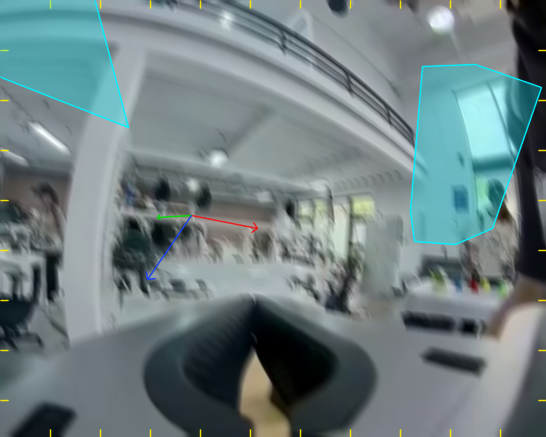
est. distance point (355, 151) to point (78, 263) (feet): 12.7
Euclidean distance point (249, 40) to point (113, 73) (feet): 3.8
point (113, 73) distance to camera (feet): 2.7
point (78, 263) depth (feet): 2.6
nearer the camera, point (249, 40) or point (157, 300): point (249, 40)
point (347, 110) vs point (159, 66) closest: point (159, 66)
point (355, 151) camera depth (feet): 10.6
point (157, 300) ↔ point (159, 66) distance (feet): 6.9
